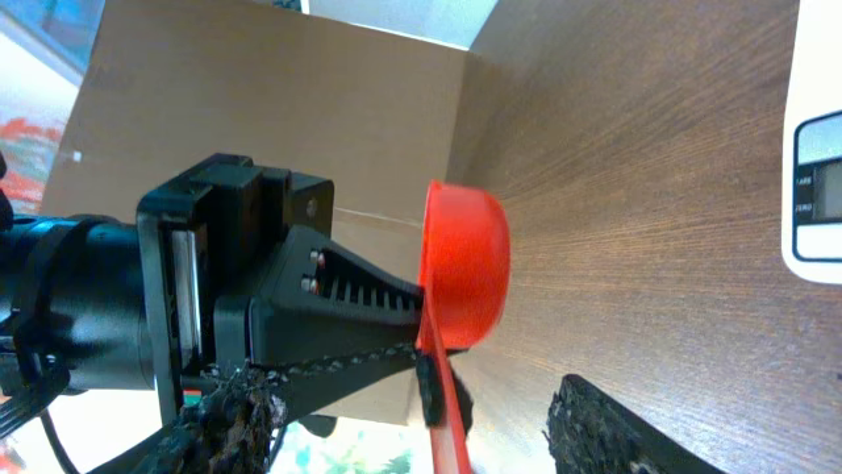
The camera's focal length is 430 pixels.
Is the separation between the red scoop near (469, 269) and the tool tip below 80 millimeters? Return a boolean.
True

